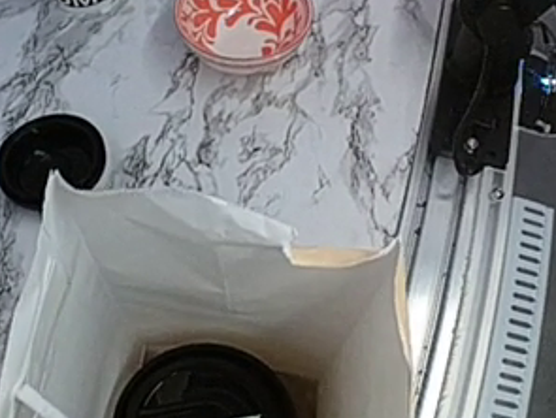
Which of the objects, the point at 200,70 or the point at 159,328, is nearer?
the point at 159,328

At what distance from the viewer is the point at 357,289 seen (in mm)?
198

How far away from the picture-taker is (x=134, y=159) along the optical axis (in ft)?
1.639

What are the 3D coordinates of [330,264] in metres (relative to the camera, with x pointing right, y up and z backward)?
(0.015, -0.016, -0.185)

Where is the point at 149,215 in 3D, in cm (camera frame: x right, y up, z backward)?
(-4.0, -0.2, -19.8)

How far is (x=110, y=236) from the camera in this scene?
213 mm

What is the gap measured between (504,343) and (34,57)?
469 millimetres

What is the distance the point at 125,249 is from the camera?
22.3cm

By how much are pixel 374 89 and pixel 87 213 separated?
388 mm

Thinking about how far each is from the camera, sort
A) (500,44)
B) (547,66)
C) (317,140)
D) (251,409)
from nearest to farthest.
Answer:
(251,409) < (500,44) < (317,140) < (547,66)

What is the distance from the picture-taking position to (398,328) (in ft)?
0.581

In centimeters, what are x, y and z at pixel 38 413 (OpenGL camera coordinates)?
(-6.6, -5.9, -16.5)

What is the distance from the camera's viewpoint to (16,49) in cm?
55.0

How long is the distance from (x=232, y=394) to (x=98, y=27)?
405 mm

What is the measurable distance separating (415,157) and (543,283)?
147 millimetres

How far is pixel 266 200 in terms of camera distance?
1.600 ft

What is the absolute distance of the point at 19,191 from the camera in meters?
0.462

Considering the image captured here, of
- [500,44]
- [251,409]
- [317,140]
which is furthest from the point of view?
[317,140]

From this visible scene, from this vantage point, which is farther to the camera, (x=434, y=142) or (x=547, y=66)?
(x=547, y=66)

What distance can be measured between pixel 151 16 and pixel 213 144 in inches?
6.26

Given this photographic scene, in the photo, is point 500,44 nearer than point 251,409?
No

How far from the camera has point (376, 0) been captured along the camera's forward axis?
59.4 cm

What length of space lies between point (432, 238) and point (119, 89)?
0.289 meters
